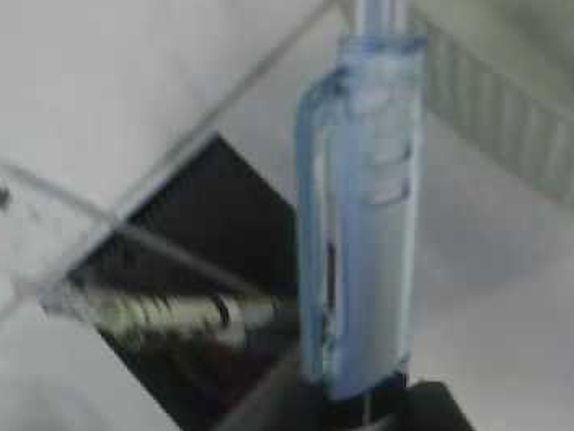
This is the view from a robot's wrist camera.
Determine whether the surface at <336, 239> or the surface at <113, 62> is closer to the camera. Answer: the surface at <336, 239>
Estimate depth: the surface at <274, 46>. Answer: roughly 41.8 cm
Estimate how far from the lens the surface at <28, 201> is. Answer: roughly 23.7 cm
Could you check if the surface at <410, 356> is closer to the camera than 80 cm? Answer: yep
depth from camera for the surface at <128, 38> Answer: roughly 43.4 cm
